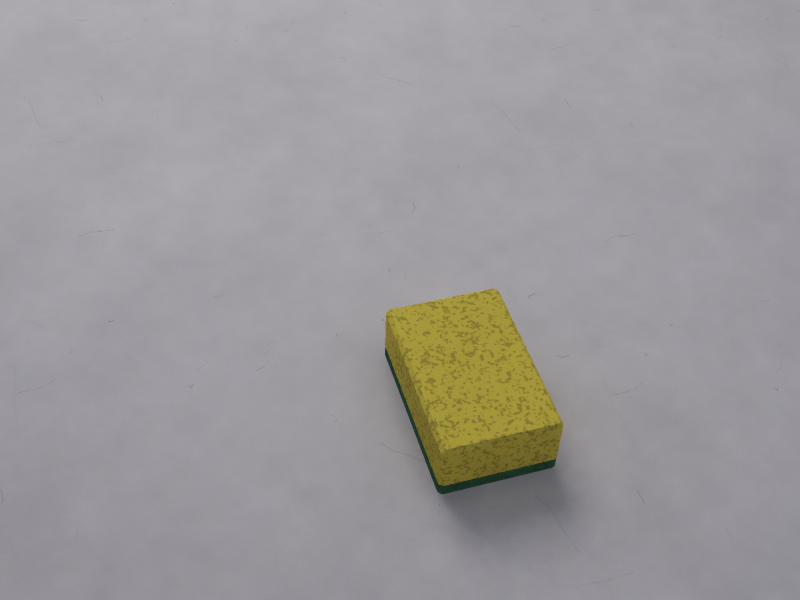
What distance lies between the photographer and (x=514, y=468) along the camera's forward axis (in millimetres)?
562

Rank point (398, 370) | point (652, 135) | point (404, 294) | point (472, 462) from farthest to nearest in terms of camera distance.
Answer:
point (652, 135), point (404, 294), point (398, 370), point (472, 462)

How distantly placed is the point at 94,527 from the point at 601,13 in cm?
51.7

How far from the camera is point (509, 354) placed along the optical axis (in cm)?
57.7

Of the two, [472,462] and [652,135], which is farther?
[652,135]

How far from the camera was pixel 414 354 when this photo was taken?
1.886ft

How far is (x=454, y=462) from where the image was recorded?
0.543 metres

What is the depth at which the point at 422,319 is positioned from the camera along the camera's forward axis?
1.938ft

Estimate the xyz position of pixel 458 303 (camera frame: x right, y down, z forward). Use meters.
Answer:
(0.030, 0.002, 0.599)

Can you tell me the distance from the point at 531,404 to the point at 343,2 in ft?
1.319

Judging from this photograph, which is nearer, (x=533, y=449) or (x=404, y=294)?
(x=533, y=449)

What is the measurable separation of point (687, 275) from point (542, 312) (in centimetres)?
9.0

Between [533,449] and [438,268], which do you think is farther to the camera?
[438,268]

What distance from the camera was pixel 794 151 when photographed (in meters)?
0.743

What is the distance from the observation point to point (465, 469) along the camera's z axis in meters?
0.550

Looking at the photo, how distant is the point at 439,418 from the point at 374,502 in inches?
2.03

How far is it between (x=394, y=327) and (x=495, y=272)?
9.9 centimetres

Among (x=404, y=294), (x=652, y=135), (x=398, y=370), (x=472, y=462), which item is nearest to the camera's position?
(x=472, y=462)

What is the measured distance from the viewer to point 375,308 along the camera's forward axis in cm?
64.2

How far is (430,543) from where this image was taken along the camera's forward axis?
1.781ft

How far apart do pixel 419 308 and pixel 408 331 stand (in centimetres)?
1.7

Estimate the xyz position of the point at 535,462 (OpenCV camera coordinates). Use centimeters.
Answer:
(6.5, 7.8, 56.4)

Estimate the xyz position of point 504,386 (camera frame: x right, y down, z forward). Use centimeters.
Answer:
(5.0, 4.1, 56.3)
